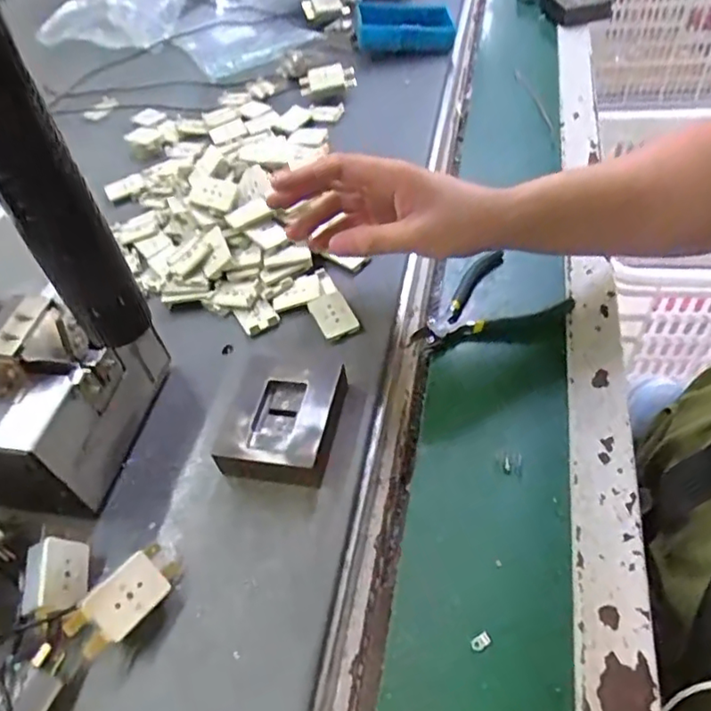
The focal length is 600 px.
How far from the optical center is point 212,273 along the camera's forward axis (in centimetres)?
47.5

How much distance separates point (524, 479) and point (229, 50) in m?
0.693

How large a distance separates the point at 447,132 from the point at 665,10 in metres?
1.079

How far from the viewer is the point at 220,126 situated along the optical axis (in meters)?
0.645

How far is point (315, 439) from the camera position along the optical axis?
1.180ft

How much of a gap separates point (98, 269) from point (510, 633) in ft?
0.941

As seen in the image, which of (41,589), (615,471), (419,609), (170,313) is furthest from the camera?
(170,313)

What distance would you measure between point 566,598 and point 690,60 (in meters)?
1.480

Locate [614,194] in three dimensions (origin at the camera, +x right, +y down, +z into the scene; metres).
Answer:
(0.179, -0.111, 0.417)

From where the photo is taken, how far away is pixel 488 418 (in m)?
0.425

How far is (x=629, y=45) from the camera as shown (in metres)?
1.415

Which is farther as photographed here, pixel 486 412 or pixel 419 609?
pixel 486 412

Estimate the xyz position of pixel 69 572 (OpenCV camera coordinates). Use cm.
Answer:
(-15.7, 11.9, 32.9)

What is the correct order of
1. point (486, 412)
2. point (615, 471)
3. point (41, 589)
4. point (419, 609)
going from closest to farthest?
point (41, 589)
point (419, 609)
point (615, 471)
point (486, 412)

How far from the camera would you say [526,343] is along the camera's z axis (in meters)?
0.463

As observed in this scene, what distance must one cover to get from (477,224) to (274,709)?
0.987 ft

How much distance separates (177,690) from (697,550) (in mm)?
302

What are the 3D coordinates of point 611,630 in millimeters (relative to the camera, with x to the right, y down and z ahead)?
(139, 149, 326)

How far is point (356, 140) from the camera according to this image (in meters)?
0.664

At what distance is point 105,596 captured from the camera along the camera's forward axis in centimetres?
30.6

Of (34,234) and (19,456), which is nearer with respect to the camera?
(34,234)

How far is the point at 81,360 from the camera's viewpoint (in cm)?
35.5

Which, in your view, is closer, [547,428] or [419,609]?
[419,609]
